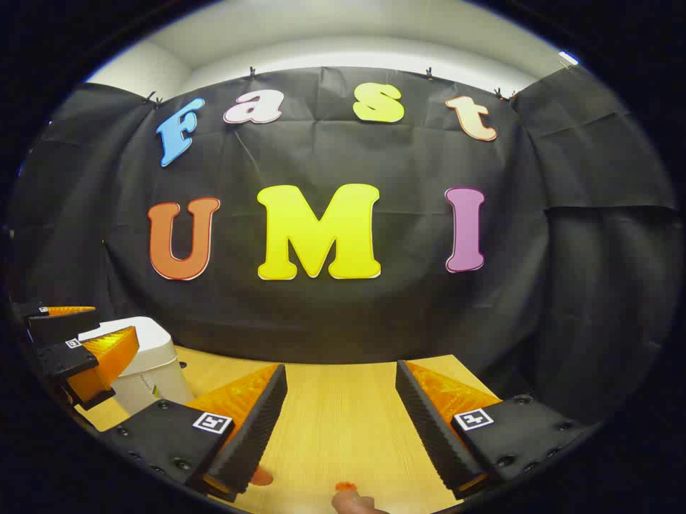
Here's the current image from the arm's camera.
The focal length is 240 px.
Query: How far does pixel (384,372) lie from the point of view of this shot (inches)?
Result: 23.0 inches
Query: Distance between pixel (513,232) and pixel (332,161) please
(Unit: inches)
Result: 26.3 inches
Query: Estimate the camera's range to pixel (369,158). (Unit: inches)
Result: 26.1 inches
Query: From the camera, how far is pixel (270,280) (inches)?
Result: 24.4 inches
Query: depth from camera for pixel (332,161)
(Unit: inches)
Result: 25.9 inches
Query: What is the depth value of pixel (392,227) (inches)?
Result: 24.9 inches
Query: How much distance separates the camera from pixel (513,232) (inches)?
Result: 25.1 inches
